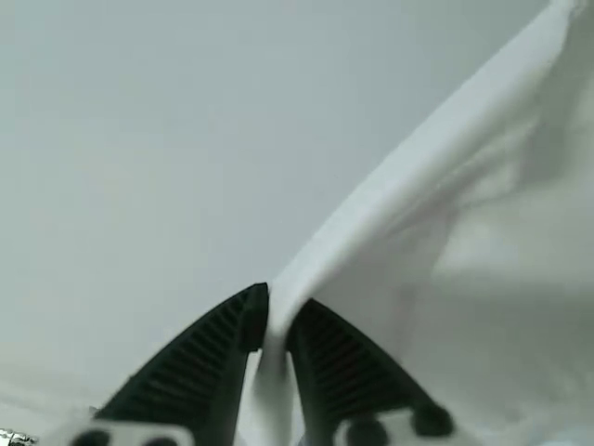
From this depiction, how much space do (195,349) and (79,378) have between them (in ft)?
1.469

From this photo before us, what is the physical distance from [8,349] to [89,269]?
0.135 metres

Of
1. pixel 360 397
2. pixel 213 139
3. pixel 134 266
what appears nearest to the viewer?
pixel 360 397

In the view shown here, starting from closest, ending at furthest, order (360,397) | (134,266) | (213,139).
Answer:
(360,397)
(213,139)
(134,266)

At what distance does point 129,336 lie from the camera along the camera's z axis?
455 millimetres

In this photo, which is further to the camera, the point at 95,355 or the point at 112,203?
the point at 95,355

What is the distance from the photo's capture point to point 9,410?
476 mm

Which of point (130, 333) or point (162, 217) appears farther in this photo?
point (130, 333)

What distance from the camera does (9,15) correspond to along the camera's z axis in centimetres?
34.5

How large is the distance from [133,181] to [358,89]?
0.222m

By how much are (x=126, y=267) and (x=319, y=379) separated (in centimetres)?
37.9

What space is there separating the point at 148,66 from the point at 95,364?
1.051 ft

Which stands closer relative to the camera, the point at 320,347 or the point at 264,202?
the point at 320,347

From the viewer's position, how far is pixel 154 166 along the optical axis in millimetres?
386

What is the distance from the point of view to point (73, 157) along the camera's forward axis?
0.388 m

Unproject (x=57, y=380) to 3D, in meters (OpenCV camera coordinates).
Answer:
(-0.268, 0.175, 0.469)

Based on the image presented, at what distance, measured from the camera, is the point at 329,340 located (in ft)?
0.346

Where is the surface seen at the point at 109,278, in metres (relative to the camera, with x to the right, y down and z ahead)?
(-0.194, 0.057, 0.434)

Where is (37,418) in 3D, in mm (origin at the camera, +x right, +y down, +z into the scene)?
(-297, 224, 479)

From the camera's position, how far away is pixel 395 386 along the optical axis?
0.287 ft

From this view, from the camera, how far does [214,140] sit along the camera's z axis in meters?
0.378

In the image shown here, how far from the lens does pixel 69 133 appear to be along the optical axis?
0.378 metres

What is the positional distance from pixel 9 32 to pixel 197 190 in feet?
0.657
